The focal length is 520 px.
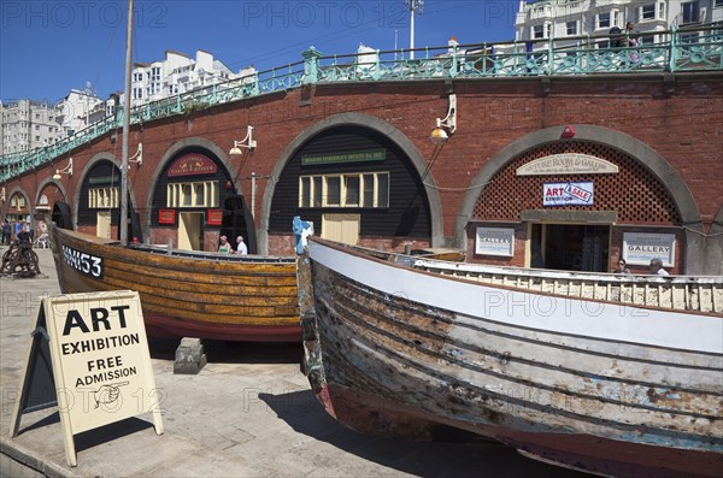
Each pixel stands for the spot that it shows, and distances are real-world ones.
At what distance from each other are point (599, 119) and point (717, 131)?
2207mm

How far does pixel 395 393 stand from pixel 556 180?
8863 mm

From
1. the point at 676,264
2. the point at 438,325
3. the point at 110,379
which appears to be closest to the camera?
the point at 438,325

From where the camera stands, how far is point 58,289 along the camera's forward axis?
50.2ft

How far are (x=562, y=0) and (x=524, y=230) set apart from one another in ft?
157

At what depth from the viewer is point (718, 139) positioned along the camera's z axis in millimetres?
10328

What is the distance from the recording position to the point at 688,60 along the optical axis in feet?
34.8

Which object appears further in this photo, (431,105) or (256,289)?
(431,105)

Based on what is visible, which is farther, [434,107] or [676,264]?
[434,107]

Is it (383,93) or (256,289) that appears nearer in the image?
(256,289)

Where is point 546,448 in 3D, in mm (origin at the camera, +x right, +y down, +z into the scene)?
(1523, 1727, 4316)

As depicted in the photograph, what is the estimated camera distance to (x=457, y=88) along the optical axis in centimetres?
1338

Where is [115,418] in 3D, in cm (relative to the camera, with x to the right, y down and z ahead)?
(-250, 182, 532)

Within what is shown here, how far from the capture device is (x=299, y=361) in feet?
27.9

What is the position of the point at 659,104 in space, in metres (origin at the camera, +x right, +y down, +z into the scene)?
(6.19, -2.80, 10.88)

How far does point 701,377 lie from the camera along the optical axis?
12.2 ft

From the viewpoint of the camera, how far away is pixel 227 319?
790cm

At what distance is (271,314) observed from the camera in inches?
311

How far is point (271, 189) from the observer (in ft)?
59.0

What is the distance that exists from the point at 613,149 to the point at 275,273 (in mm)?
8092

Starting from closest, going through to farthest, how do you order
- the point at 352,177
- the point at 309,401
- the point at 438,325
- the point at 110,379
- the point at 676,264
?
the point at 438,325, the point at 110,379, the point at 309,401, the point at 676,264, the point at 352,177

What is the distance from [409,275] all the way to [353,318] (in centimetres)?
83

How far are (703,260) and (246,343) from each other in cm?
905
